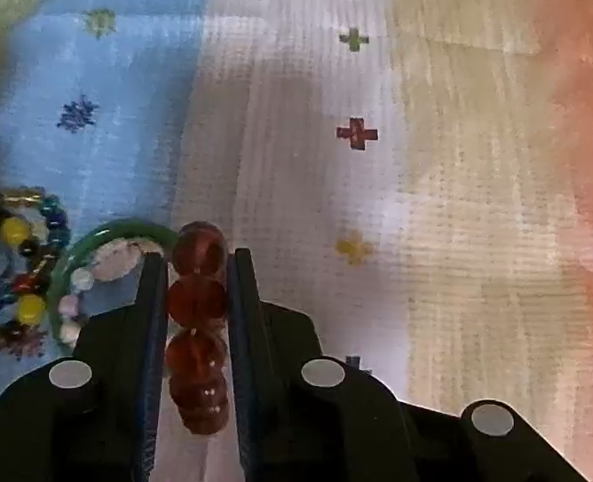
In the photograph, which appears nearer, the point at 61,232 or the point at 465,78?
the point at 61,232

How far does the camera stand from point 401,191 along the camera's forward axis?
0.249m

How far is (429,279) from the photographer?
238 millimetres

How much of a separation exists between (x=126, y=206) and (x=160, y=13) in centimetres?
11.6

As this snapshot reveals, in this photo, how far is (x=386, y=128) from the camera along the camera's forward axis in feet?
0.852

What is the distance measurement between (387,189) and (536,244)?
0.079 m

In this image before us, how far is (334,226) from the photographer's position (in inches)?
9.52

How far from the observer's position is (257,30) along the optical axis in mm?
275

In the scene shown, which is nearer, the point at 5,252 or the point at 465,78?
the point at 5,252

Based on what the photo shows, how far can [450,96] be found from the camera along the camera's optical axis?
0.880 feet

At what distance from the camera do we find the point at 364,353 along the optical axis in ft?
0.732

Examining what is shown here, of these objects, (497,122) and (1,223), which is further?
(497,122)

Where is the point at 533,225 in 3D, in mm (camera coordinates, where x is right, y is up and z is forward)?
(115, 3, 249)

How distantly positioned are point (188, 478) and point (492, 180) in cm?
19.0

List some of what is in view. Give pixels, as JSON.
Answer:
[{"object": "red bead bracelet", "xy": [199, 325]}]

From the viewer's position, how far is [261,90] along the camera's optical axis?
0.864 ft

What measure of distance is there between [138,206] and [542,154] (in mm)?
203

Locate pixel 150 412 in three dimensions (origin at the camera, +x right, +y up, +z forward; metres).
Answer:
(-0.022, -0.028, 0.082)
